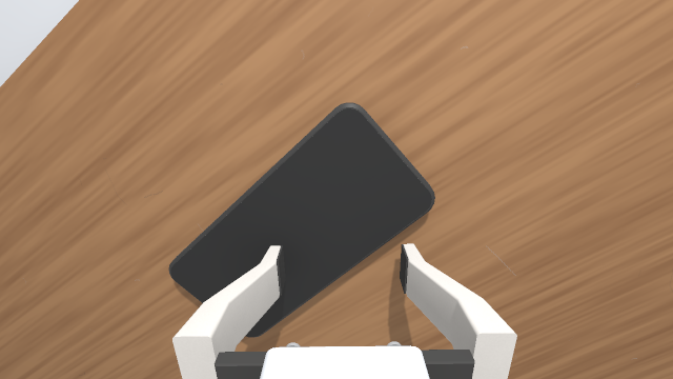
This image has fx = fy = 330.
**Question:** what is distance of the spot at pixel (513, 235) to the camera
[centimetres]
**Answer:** Estimated at 18.1cm.

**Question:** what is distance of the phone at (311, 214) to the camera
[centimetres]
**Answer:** Estimated at 17.2cm.

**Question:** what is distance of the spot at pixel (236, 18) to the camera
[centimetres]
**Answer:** Estimated at 14.8cm.

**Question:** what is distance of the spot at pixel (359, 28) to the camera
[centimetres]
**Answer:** Estimated at 14.7cm.

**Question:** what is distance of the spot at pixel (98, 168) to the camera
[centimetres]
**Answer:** Estimated at 17.7cm.

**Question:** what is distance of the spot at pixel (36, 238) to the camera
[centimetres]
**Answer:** Estimated at 19.5cm.

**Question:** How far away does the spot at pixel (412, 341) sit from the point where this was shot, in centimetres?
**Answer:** Looks like 21.1cm.

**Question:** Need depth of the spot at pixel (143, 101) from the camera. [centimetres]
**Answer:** Its depth is about 16.3cm.

